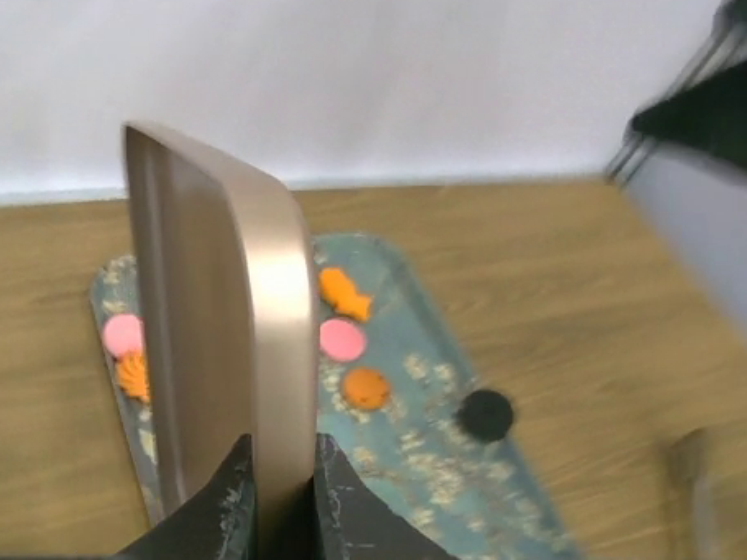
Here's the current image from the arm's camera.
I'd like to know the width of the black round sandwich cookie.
Just about 0.042 m.

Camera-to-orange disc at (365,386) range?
Somewhere near 0.545 m.

